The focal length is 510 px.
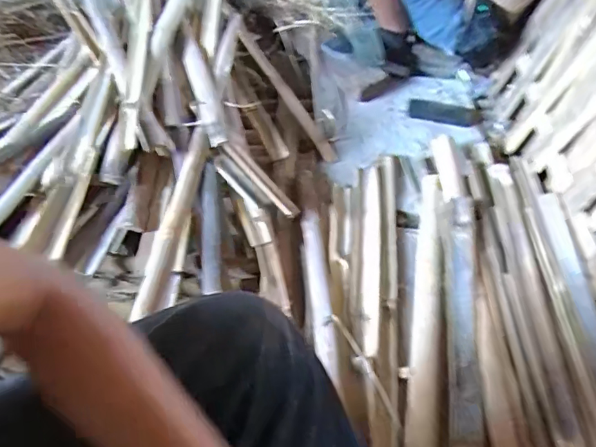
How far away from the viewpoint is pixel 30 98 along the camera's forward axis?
4.195 feet

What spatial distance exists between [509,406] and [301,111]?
87.1cm

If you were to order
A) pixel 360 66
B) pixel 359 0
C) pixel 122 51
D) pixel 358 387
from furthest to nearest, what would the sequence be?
pixel 359 0 → pixel 360 66 → pixel 122 51 → pixel 358 387

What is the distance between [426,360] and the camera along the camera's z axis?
891 millimetres

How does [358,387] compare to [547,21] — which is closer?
[358,387]

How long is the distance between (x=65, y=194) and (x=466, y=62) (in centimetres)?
116.3

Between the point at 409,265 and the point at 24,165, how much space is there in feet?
2.65

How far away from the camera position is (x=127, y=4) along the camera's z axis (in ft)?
4.69

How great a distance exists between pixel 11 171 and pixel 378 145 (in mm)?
851

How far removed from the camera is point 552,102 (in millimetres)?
1184

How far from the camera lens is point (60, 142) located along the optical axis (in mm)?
1026

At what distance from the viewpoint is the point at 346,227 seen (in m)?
1.06

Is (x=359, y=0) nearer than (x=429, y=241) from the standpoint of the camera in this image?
No

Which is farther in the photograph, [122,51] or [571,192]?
[122,51]

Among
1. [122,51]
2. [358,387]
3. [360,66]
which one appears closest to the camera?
[358,387]

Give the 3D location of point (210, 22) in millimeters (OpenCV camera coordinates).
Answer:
(-210, -482, 1205)

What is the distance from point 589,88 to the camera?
3.516ft

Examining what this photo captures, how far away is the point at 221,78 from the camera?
49.56 inches

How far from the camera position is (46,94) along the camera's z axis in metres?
1.26

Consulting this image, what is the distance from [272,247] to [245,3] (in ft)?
3.60

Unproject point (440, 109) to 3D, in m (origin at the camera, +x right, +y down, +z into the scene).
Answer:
(0.395, -0.316, 1.421)

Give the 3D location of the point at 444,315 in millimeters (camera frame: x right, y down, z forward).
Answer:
(268, 168, 934)

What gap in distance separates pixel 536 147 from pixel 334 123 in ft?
1.55
